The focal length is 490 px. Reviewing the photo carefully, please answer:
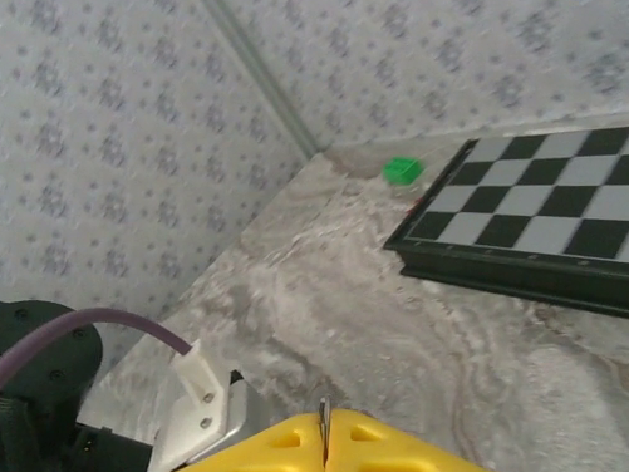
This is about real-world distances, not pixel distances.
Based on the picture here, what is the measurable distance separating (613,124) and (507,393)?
0.338 meters

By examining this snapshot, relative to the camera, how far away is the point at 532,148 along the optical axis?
1.601 feet

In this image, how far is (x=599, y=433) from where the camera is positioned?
0.295 meters

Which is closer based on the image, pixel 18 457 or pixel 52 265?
pixel 18 457

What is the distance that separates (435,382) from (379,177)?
38.1cm

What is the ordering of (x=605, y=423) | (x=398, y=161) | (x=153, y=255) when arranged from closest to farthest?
(x=605, y=423), (x=398, y=161), (x=153, y=255)

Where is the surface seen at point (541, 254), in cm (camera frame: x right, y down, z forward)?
(17.6, 1.4, 37.7)

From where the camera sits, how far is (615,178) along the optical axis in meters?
0.394

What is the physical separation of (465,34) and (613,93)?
7.21 inches

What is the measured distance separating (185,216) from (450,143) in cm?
45.0

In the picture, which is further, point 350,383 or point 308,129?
point 308,129

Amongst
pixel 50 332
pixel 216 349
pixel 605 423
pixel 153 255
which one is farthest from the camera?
pixel 153 255

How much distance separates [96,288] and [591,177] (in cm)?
68.3

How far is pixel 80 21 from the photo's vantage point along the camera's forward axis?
73.1 cm

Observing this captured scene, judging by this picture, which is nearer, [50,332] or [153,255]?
[50,332]

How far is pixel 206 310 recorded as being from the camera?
0.701 meters

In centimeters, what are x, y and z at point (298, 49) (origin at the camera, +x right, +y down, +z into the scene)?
(-2.7, -30.7, 81.7)

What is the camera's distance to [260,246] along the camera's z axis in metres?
0.762

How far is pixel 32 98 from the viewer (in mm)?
698

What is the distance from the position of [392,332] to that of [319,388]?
0.285ft

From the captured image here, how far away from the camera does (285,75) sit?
2.920 feet

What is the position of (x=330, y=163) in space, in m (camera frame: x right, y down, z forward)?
(0.028, -0.125, 0.858)

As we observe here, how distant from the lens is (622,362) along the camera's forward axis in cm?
32.0
